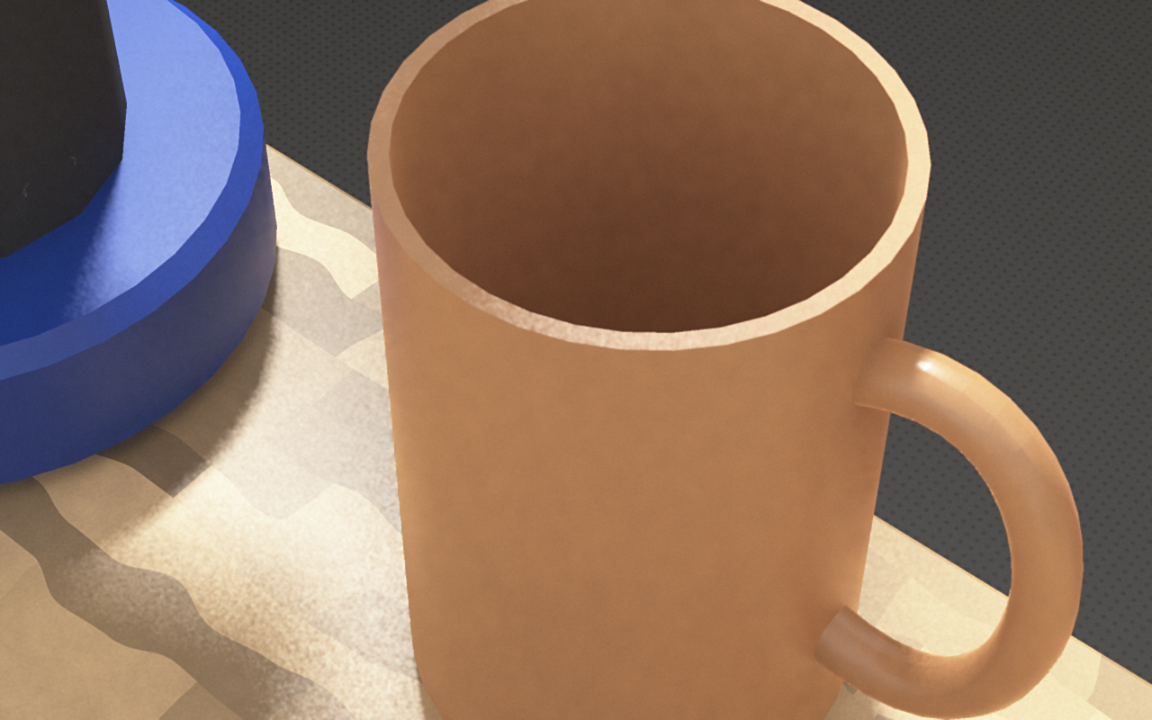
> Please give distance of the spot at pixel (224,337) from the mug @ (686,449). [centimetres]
15.1 cm.
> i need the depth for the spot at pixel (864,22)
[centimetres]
193.7 cm.
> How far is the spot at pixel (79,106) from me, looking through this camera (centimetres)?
39.5 cm.
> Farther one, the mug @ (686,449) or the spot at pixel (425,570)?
The spot at pixel (425,570).
